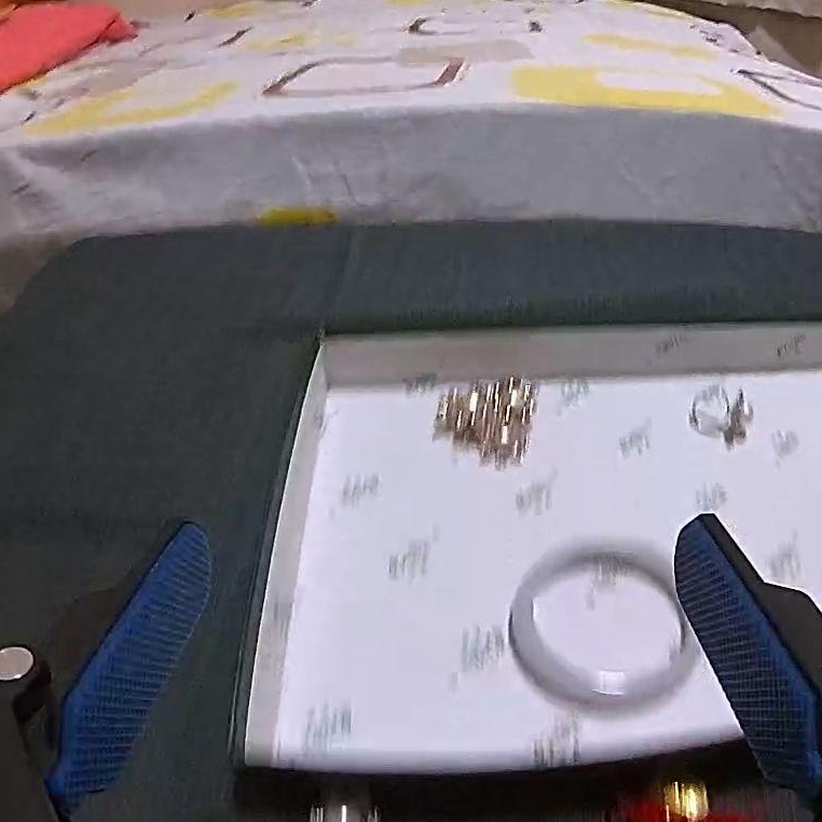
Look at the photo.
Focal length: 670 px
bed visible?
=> yes
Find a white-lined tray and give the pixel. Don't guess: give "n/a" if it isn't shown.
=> 293,518
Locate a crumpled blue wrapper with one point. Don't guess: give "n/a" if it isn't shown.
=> n/a
